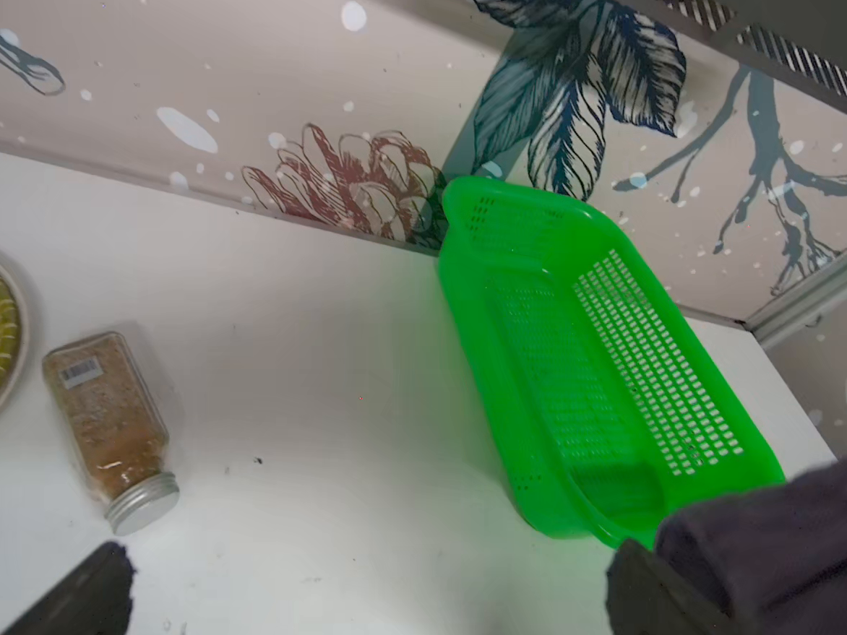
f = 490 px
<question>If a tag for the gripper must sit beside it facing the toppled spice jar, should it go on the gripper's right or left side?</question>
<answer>left</answer>
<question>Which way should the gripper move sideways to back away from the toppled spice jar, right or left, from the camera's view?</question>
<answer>right</answer>
